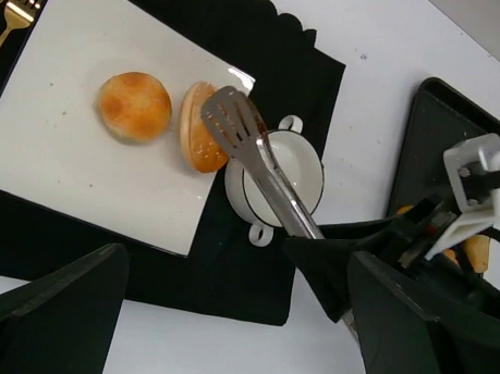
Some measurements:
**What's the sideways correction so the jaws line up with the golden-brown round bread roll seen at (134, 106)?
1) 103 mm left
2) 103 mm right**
1

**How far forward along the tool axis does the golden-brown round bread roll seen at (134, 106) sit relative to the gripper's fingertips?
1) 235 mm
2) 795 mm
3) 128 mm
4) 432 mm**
1

